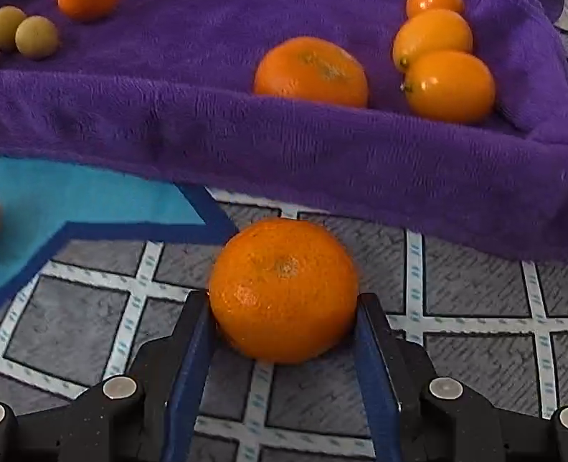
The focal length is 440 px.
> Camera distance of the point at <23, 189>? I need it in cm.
15.6
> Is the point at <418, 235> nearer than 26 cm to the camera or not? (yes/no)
Yes.
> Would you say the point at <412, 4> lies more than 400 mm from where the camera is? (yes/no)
No.
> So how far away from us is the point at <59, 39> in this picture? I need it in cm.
19.8
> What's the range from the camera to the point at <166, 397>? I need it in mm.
78
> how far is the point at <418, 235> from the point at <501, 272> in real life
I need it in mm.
32
